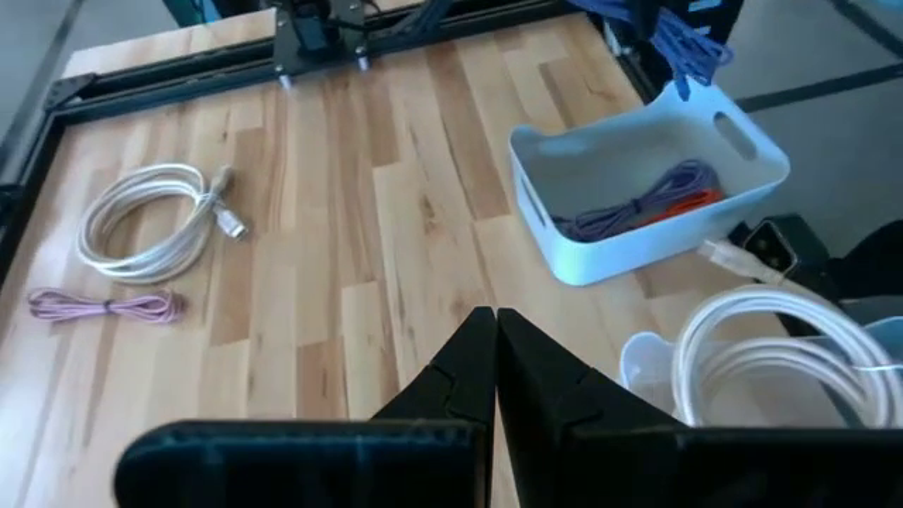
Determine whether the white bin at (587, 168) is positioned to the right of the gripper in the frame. Yes.
